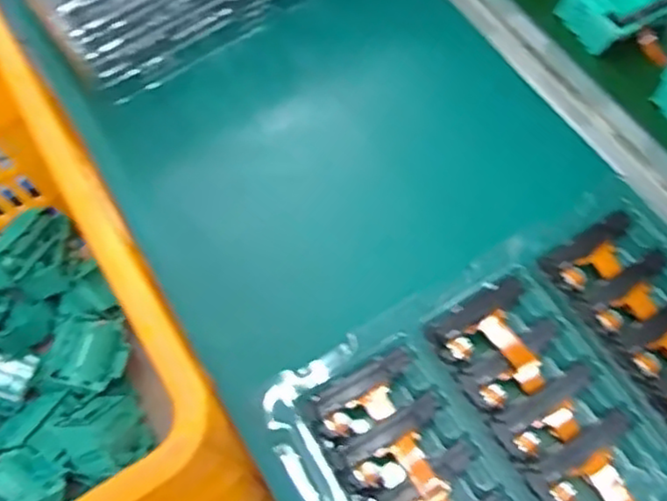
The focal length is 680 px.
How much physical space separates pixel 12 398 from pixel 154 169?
328mm

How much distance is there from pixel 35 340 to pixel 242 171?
0.376m

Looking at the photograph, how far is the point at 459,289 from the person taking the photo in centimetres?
40.8

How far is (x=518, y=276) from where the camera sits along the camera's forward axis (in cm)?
40.3

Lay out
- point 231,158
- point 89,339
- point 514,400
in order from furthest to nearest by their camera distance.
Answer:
1. point 89,339
2. point 231,158
3. point 514,400

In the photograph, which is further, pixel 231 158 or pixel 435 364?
pixel 231 158

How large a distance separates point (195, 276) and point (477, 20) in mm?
291

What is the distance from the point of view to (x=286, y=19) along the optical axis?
577mm

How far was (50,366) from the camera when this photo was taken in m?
0.722

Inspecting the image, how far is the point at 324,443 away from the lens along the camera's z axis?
0.381m

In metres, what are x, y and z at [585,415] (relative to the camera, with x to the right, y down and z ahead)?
(0.145, 0.094, 0.366)

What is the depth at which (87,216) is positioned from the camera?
412 mm

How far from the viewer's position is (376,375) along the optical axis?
0.393 meters

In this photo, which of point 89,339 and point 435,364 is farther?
point 89,339

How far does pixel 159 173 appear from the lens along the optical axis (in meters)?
0.556

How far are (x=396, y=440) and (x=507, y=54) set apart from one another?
0.305 metres

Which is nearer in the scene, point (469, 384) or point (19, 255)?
point (469, 384)

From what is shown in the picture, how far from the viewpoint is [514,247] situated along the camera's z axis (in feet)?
1.359

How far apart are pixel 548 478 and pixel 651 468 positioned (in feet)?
0.192

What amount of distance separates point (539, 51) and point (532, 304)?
22.7 centimetres

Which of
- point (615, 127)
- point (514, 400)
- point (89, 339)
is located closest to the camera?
point (514, 400)

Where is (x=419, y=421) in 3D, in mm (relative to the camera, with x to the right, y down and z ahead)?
(50, 97, 373)

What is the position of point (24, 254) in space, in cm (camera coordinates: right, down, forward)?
(-30.5, 0.6, 73.3)
